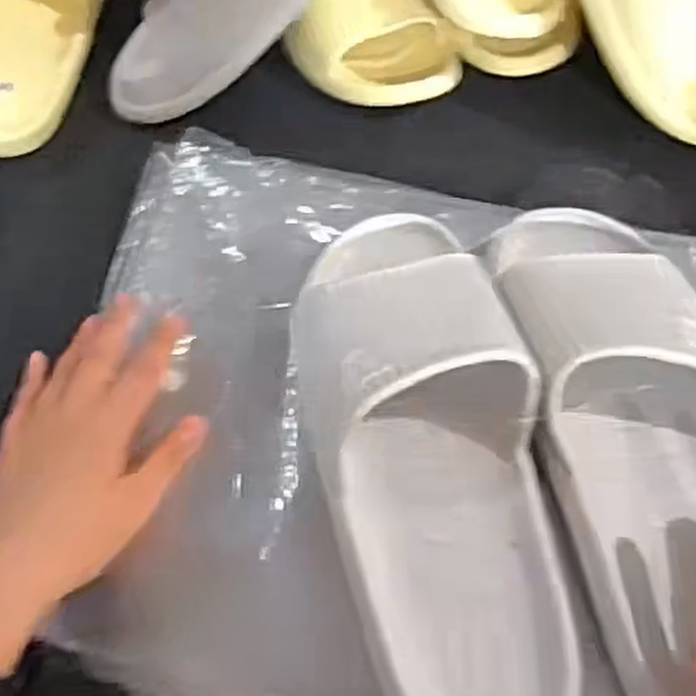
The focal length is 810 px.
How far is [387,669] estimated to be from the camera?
0.38m

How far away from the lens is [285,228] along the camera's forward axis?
49.2cm

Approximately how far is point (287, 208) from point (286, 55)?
4.96 inches

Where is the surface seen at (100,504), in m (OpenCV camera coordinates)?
(-0.120, 0.071, 0.404)

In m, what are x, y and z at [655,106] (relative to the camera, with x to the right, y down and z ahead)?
(0.192, -0.154, 0.496)

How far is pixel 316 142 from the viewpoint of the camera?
54.2 cm

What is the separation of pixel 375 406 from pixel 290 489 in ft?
0.27

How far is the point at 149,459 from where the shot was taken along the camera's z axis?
0.42 m

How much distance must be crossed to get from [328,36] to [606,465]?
33.0cm

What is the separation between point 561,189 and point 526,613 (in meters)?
0.26

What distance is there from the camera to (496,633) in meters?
0.39

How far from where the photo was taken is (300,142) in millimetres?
541

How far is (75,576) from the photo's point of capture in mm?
388

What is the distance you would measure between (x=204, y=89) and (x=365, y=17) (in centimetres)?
12.6

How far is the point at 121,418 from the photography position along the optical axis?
427mm

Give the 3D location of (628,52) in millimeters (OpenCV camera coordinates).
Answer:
(176, -187, 490)

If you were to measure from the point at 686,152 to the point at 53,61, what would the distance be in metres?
0.44

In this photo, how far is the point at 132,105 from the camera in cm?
54.9
